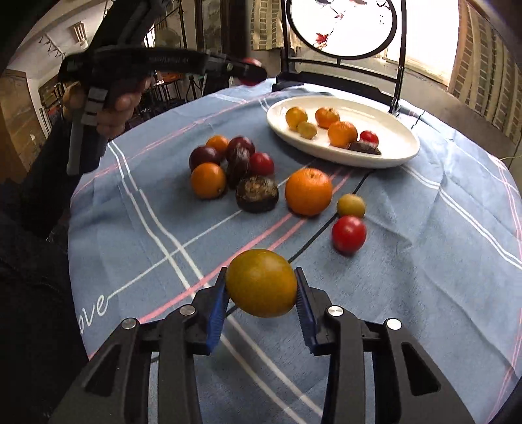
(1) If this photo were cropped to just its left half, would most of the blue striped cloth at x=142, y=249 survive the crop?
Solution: Yes
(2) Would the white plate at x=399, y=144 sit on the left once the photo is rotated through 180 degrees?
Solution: Yes
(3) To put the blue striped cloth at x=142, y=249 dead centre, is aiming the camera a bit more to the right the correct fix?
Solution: No
